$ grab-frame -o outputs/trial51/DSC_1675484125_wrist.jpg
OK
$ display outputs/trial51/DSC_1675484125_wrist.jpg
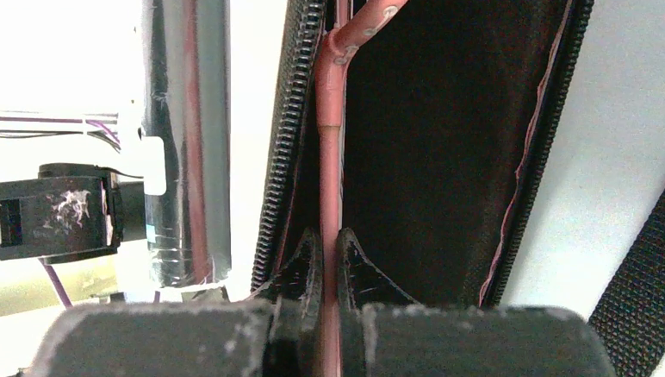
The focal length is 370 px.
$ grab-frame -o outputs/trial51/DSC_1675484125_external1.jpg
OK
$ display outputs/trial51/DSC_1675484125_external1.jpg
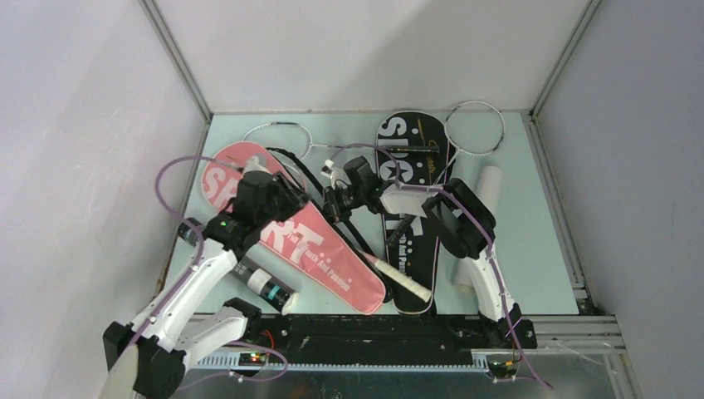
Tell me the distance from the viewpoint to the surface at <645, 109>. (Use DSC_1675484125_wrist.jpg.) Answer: 104 mm
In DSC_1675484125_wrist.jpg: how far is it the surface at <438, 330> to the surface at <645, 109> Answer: 112 mm
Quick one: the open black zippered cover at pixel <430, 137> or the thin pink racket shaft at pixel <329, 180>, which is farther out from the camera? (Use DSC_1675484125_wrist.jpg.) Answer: the open black zippered cover
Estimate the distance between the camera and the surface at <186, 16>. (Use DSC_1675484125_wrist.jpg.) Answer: 278 mm
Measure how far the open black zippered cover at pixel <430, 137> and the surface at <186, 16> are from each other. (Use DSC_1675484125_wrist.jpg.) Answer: 220 mm
